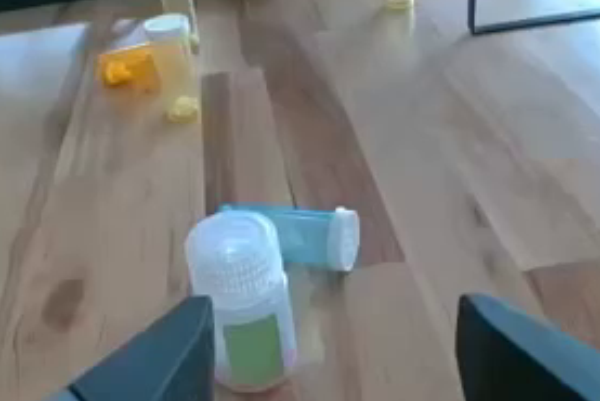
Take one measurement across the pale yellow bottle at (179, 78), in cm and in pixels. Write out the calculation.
Real span ≈ 6.5 cm
Edges: (164, 17), (190, 120)
Span in pixels = √((190 - 164)² + (120 - 17)²) = 106 px
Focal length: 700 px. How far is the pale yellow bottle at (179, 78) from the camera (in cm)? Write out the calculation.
Distance from the camera = focal length × real span / span in pixels = 700 × 6.5 / 106 = 42.9 cm
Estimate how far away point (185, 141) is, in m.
0.420
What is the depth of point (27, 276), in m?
0.332
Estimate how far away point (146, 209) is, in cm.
36.7
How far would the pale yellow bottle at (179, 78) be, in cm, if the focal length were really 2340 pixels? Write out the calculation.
Distance from the camera = focal length × real span / span in pixels = 2340 × 6.5 / 106 = 143.5 cm
